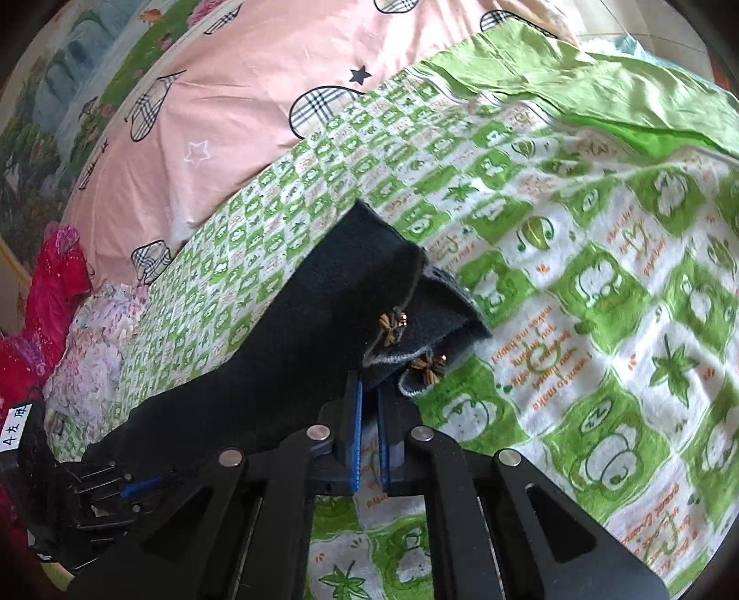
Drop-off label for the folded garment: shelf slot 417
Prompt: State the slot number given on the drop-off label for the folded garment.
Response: The folded garment goes in shelf slot 417.

Prompt: Can you tell how far the pink quilt located at (221, 106) is from the camera? A rough figure will do.
Response: 409 mm

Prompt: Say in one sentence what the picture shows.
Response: The picture shows robot grippers at a dark piece of clothing laid on a patterned bed.

Prompt: Check whether the distance from the camera to the pants located at (295, 350) is below 110 mm. Answer yes or no.
Response: no

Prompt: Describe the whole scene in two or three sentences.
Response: A black gripper reaches over a bed covered with a green and white checked sheet printed with cartoon animals and leaves, and a dark garment with small bows near its hems lies in front of it. Pink bedding with stars and plaid shapes is at the top, with a red garment and pale ruffled fabric at the left. Another gripper with a white label is partly visible at the lower left.

Prompt: Could you estimate how far the spot at pixel (258, 188) is from the camera? A rough figure will do.
Response: 476 mm

Prompt: The spot at pixel (277, 161) nearer to the lens than the spot at pixel (451, 429)? Answer yes or no.
Response: no

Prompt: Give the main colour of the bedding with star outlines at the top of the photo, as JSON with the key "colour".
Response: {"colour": "pink"}

